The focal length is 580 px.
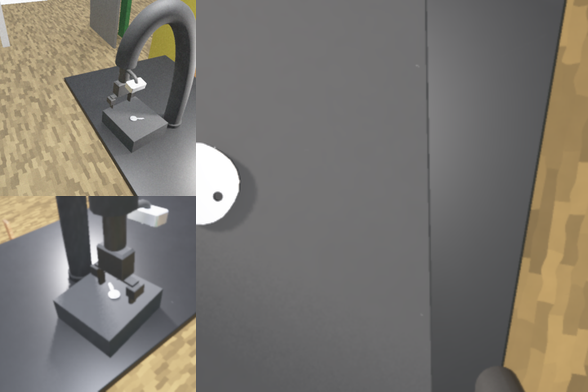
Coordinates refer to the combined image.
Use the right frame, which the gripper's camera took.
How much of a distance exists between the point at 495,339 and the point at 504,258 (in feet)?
0.141

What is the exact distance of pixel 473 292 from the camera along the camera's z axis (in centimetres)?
29.5

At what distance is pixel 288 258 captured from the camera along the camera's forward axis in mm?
214

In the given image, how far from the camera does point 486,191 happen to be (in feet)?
0.939

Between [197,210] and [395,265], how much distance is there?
74mm

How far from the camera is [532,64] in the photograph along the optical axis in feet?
0.909

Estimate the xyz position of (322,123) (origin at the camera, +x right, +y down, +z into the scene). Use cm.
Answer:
(-2.4, -2.6, 20.7)

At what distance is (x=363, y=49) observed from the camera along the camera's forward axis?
20.3 cm

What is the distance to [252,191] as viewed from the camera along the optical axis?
8.25 inches

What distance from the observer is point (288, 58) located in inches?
7.96

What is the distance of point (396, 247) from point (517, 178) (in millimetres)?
96

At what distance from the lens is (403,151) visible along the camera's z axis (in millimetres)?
210

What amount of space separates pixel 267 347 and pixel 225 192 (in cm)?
6.1

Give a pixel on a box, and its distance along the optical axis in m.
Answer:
[296,219], 0.212 m

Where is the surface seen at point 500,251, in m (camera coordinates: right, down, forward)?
(0.054, 0.028, 0.292)
